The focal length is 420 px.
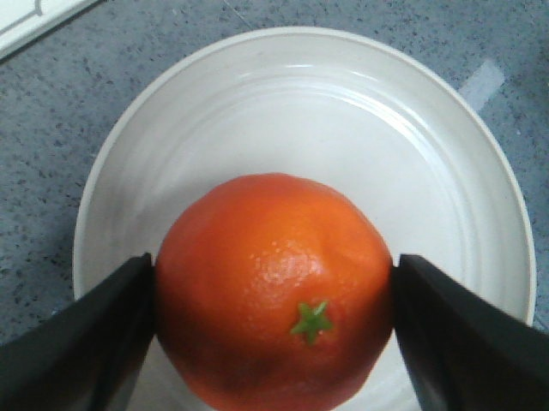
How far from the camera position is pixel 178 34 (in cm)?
20.9

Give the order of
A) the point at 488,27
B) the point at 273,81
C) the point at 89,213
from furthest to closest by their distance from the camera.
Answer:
the point at 488,27 > the point at 273,81 > the point at 89,213

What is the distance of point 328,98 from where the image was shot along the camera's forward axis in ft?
0.690

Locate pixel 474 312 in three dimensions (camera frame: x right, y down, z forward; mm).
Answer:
(38, 24, 80)

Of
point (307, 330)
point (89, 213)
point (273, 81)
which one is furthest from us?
point (273, 81)

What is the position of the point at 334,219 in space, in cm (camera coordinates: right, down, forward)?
(1.5, 0.8, 10.5)

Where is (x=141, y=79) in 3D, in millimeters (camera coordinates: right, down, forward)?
(-63, -51, 199)

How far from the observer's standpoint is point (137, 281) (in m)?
0.100

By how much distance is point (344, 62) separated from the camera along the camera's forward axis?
203 mm

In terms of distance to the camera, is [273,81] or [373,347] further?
[273,81]

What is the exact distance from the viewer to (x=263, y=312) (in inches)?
3.58

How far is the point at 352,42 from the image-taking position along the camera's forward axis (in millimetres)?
198

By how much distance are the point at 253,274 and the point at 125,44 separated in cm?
15.4

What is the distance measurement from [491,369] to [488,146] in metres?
0.161

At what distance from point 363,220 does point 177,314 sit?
0.054m

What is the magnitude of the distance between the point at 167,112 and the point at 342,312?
0.120m

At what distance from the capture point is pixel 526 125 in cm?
24.9

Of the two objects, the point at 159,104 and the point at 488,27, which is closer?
the point at 159,104

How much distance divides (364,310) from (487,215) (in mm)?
142

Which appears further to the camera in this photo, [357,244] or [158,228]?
[158,228]

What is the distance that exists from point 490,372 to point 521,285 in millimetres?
155

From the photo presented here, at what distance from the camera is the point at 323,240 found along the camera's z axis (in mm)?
99

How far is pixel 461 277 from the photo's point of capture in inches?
8.33
